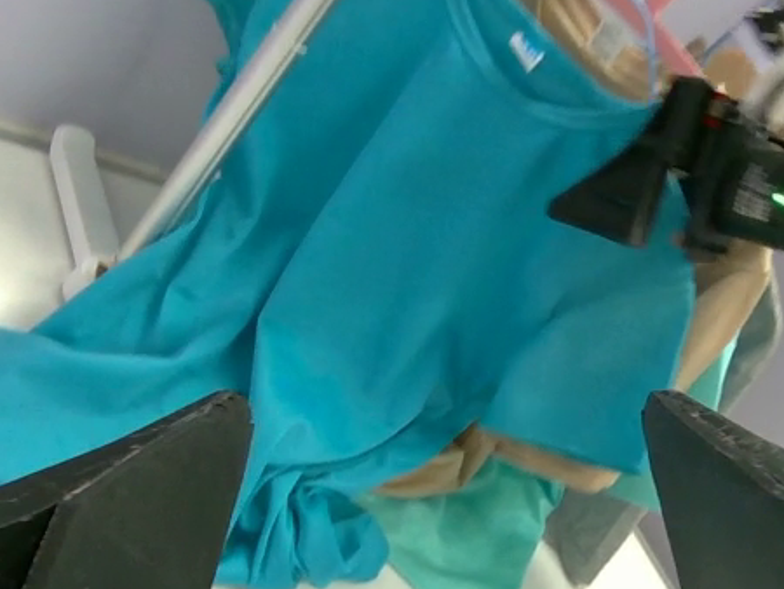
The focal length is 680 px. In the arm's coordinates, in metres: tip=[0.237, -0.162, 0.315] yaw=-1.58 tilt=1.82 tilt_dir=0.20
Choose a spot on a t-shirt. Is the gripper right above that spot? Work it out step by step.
T-shirt: pixel (398, 216)
Going straight down, the gripper lands: below the picture
Error right in the picture ≈ 0.027 m
Error up in the picture ≈ 0.348 m
Picture right, in the arm's axes = (cos(yaw), sin(yaw)) = (cos(-1.58), sin(-1.58)) = (-0.009, -1.000)
Picture up, in the arm's axes = (-sin(yaw), cos(yaw)) = (1.000, -0.009)
Move = error right × picture right + error up × picture up = 0.027 × (-0.009, -1.000) + 0.348 × (1.000, -0.009) = (0.348, -0.030) m
New position = tip + move = (0.237, -0.162) + (0.348, -0.030) = (0.585, -0.192) m
Distance to move = √(0.348² + (-0.030)²) = 0.349 m
Lined up (within 0.02 m)? 0.349 ≥ 0.02, so no
